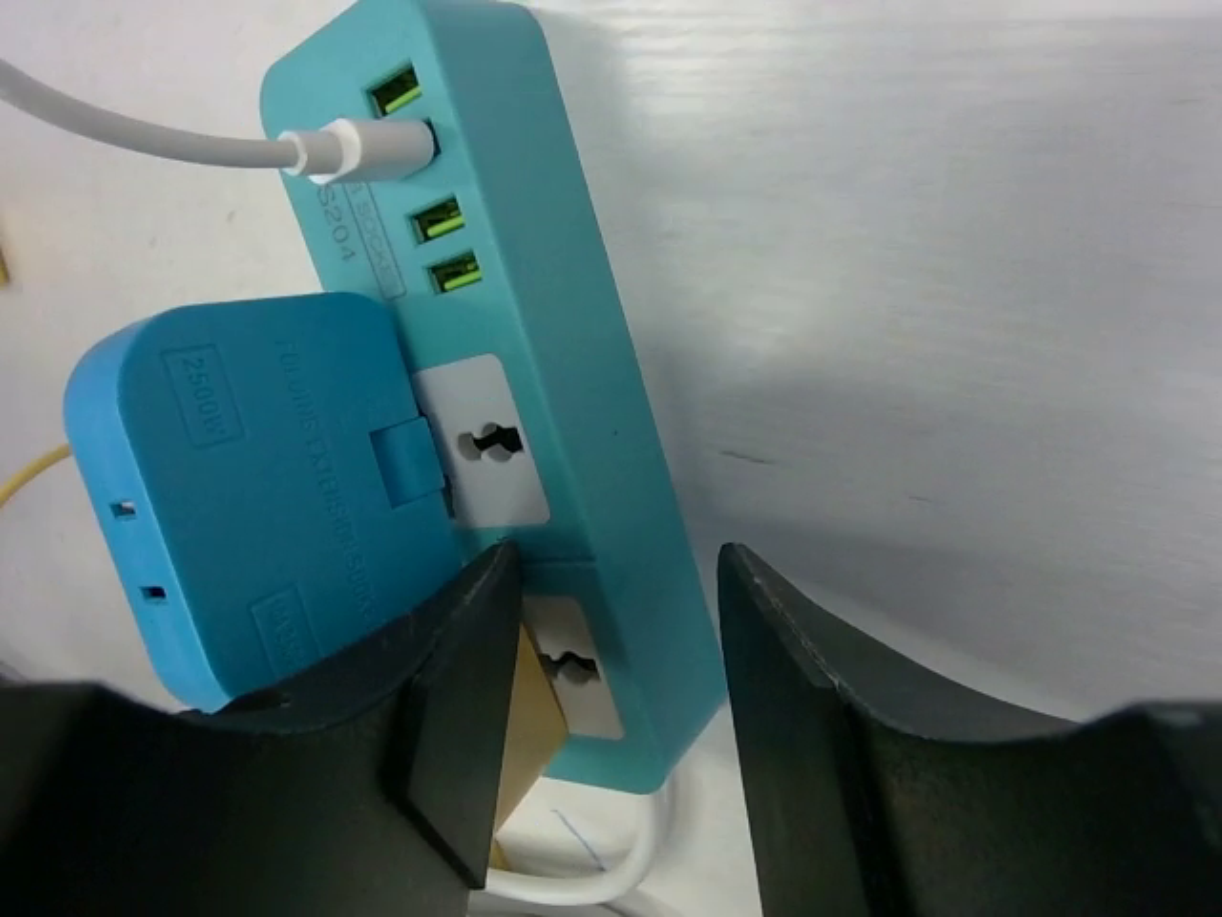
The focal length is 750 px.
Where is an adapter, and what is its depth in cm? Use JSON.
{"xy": [252, 444], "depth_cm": 11.4}
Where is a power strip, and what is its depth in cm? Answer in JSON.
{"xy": [482, 247], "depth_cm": 12.7}
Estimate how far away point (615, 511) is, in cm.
14.5
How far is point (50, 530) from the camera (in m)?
0.376
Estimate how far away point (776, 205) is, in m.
0.131
